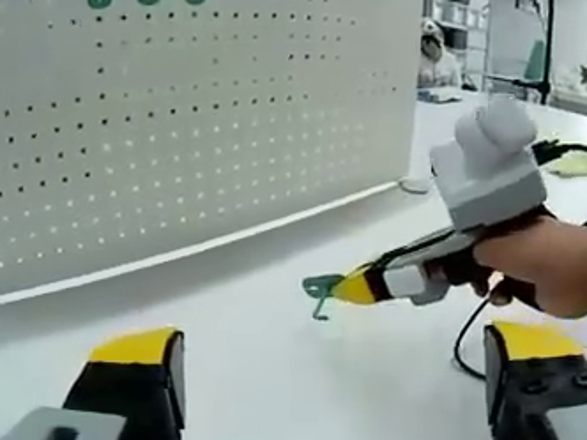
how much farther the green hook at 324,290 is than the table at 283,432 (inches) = 2.6
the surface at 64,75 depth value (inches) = 11.5
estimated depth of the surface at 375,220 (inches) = 21.4
